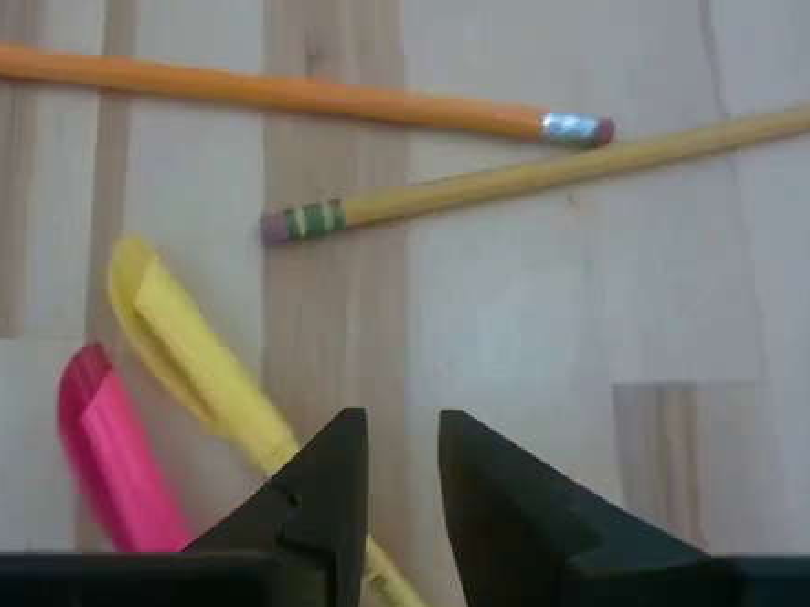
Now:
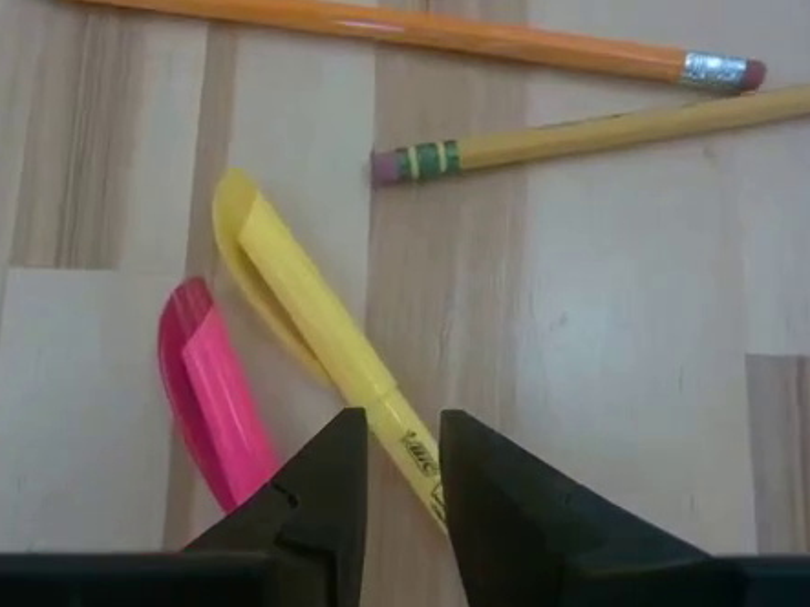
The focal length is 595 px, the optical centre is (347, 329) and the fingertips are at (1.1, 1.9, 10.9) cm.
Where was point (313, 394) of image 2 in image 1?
[214, 449]
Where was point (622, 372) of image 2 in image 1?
[506, 406]
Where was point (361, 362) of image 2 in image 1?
[258, 417]
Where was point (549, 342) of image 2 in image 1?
[437, 384]
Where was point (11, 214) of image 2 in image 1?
out of view
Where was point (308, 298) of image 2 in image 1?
[205, 358]
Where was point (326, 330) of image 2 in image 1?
[224, 387]
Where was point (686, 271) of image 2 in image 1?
[556, 311]
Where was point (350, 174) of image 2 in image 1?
[241, 234]
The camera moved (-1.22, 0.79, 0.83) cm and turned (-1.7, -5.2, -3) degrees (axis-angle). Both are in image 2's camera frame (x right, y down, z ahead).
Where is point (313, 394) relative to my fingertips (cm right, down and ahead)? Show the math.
In image 1: (214, 449)
Lens distortion: small
Corrected for the turn = (214, 449) rotated by (1.7, 5.2, 3) degrees = (265, 423)
Shift in x = 265 − 313 = -48 px
Pixels from centre = 265 − 347 = -82 px
Depth = (focal length × move right − pixels from centre × move ahead) / shift = (595 × (-1.22) − (-82) × 0.83) / (-48) = (-725.9 − (-68.06)) / (-48) = -657.84 / (-48) = 13.7 cm
Right of the camera = (x − centre x) × depth / focal length = (313 − 347) × 13.7 / 595 = -0.8 cm
Down from the camera = (y − centre y) × depth / focal length = (394 − 329) × 13.7 / 595 = 1.5 cm
From the fingertips = (right, down, depth) − fingertips = (-0.8, 1.5, 13.7) − (1.1, 1.9, 10.9) = (-1.9, -0.4, 2.8) cm
Between the fingers? no
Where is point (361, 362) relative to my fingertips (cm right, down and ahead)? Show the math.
In image 1: (258, 417)
Lens distortion: small
Corrected for the turn = (258, 417) rotated by (1.7, 5.2, 3) degrees = (309, 395)
Shift in x = 309 − 361 = -52 px
Pixels from centre = 309 − 347 = -38 px
Depth = (focal length × move right − pixels from centre × move ahead) / shift = (595 × (-1.22) − (-38) × 0.83) / (-52) = (-725.9 − (-31.54)) / (-52) = -694.36 / (-52) = 13.4 cm
Right of the camera = (x − centre x) × depth / focal length = (361 − 347) × 13.4 / 595 = 0.3 cm
Down from the camera = (y − centre y) × depth / focal length = (362 − 329) × 13.4 / 595 = 0.7 cm
From the fingertips = (right, down, depth) − fingertips = (0.3, 0.7, 13.4) − (1.1, 1.9, 10.9) = (-0.8, -1.2, 2.5) cm
Between the fingers? no
